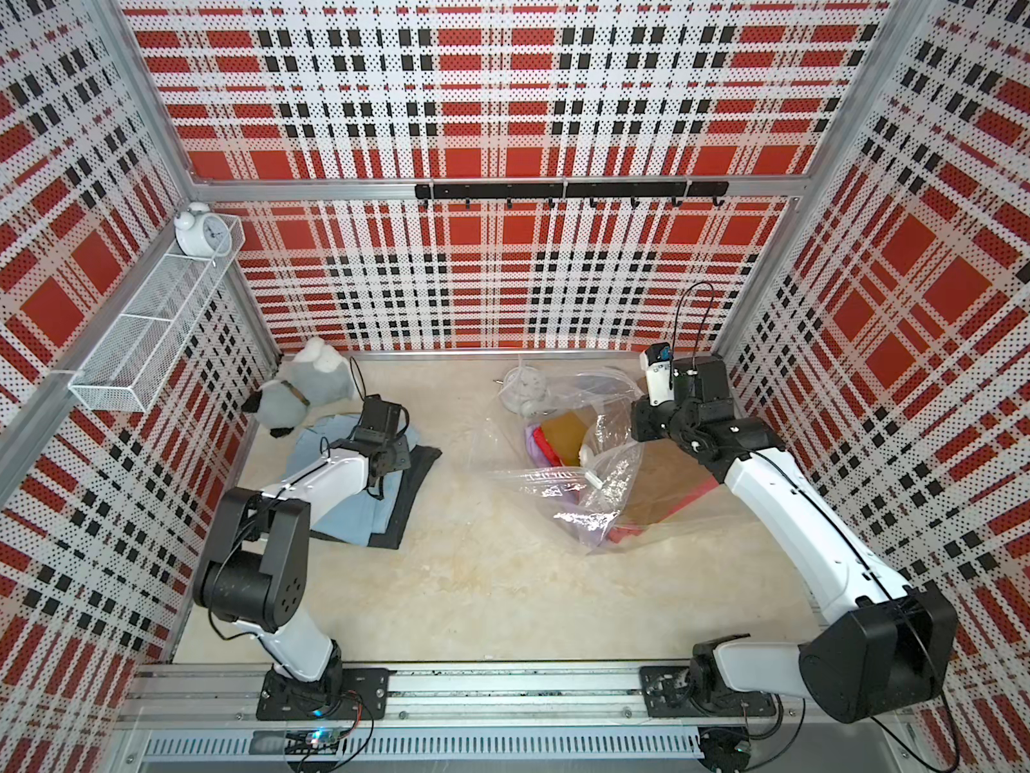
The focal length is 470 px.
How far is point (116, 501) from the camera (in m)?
0.739
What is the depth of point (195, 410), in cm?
94.9
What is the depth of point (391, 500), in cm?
90.1
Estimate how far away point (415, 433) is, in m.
1.046
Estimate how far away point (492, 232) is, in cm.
102.1
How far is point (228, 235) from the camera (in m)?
0.870
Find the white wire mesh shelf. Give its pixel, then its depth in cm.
(128, 370), 69.8 cm
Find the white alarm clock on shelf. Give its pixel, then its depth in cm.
(200, 232), 81.1 cm
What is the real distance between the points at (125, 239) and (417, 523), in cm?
70.0
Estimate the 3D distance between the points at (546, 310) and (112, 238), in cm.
88.4
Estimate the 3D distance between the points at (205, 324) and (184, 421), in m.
0.218
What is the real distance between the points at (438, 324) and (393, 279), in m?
0.176
